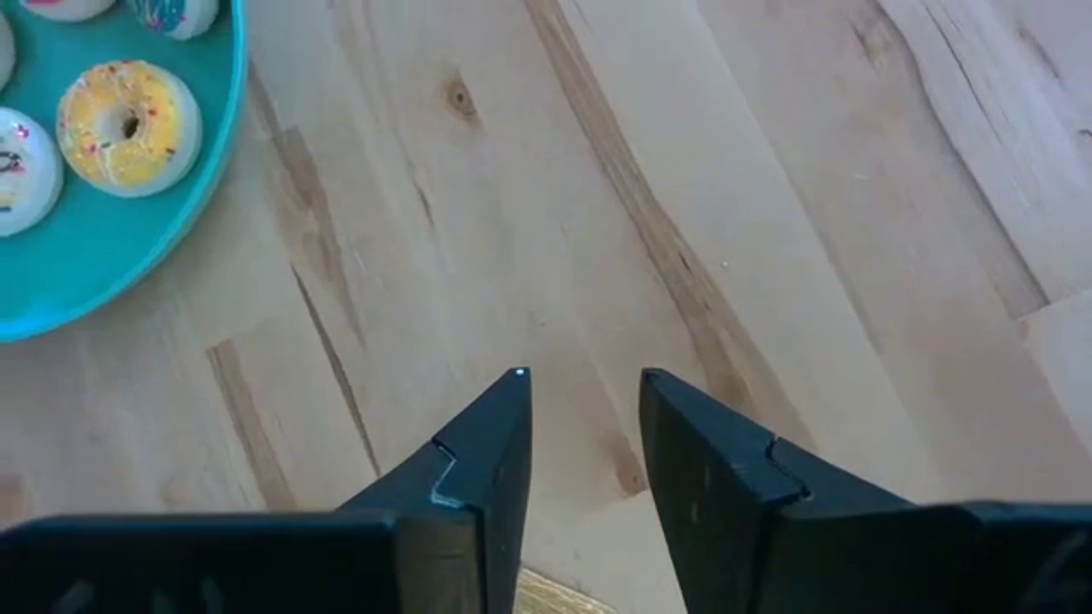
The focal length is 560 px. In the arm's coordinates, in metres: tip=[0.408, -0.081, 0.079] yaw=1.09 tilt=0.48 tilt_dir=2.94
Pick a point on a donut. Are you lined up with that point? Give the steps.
Donut: pixel (127, 111)
Where the gripper would land: (608, 385)
Error right in the picture ≈ -0.168 m
Error up in the picture ≈ 0.096 m
Picture right, in the arm's axes = (cos(yaw), sin(yaw)) = (cos(1.09), sin(1.09)) = (0.462, 0.887)
Picture up, in the arm's axes = (-sin(yaw), cos(yaw)) = (-0.887, 0.462)
Move = error right · picture right + error up · picture up = -0.168 · (0.462, 0.887) + 0.096 · (-0.887, 0.462) = (-0.163, -0.105) m
New position = tip + move = (0.408, -0.081) + (-0.163, -0.105) = (0.245, -0.186) m
Length of the move = √((-0.163)² + (-0.105)²) = 0.194 m
Lined up (within 0.02 m)? 0.194 ≥ 0.02, so no
